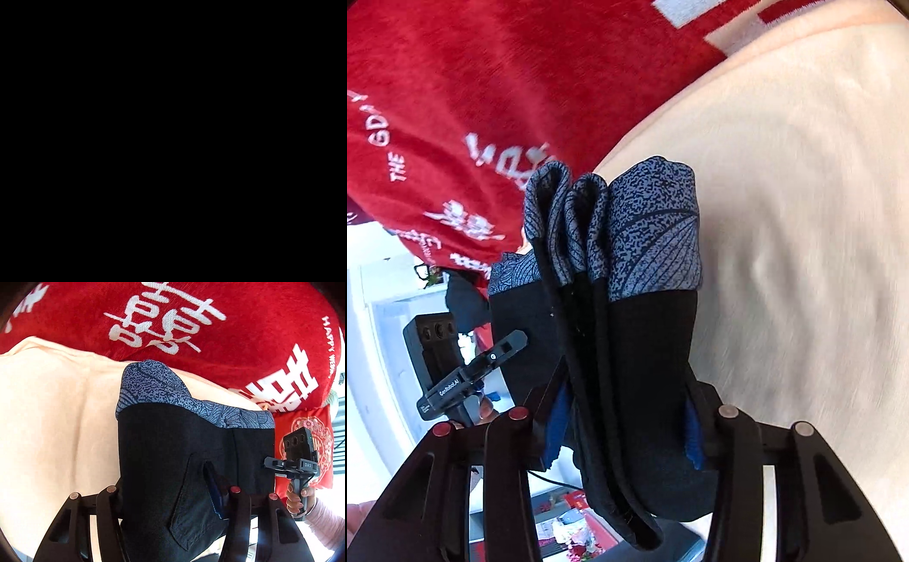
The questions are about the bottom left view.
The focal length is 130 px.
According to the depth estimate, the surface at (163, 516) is 0.075 m from the camera.
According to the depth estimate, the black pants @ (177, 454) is 0.093 m from the camera.
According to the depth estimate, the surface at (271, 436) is 0.199 m from the camera.
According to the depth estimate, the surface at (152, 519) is 0.071 m from the camera.
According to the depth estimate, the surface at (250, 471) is 0.176 m from the camera.
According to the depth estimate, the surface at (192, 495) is 0.099 m from the camera.
